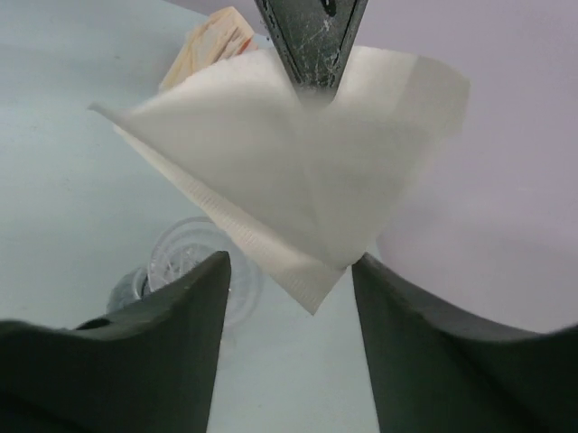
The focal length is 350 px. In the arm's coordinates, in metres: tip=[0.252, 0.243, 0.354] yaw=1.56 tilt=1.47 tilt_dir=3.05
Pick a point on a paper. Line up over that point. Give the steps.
Paper: pixel (302, 180)
Spot straight below the gripper: (290, 258)
Gap right in the picture: about -0.011 m, ignoring height (the point only appears right of the landing spot because of the viewpoint)
Gap up in the picture: about 0.021 m
Picture right, in the arm's axes = (cos(yaw), sin(yaw)) = (cos(1.56), sin(1.56)) = (0.011, 1.000)
Picture up, in the arm's axes = (-sin(yaw), cos(yaw)) = (-1.000, 0.011)
Move = gap right * picture right + gap up * picture up = -0.011 * (0.011, 1.000) + 0.021 * (-1.000, 0.011) = (-0.021, -0.011) m
Goal = tip + move = (0.252, 0.243) + (-0.021, -0.011) = (0.231, 0.232) m
Distance to move = sqrt((-0.021)^2 + (-0.011)^2) = 0.024 m
Already lined up (within 0.02 m)? 0.024 >= 0.02, so no
